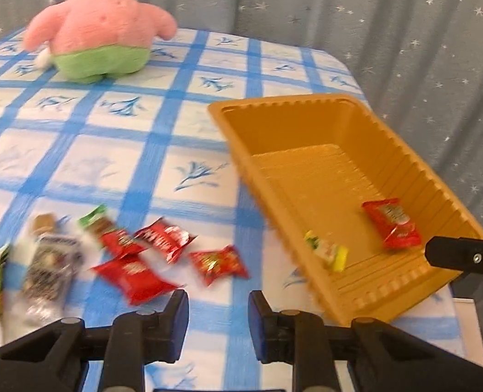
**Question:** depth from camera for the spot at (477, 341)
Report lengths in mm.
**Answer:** 732 mm

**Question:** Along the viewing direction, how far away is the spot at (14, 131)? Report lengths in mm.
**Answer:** 382 mm

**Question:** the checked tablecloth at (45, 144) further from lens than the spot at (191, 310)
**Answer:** yes

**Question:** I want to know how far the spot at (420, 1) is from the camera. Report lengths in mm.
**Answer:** 696 mm

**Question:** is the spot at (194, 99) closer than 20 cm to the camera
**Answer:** no

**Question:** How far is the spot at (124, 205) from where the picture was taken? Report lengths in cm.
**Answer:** 33.1 cm

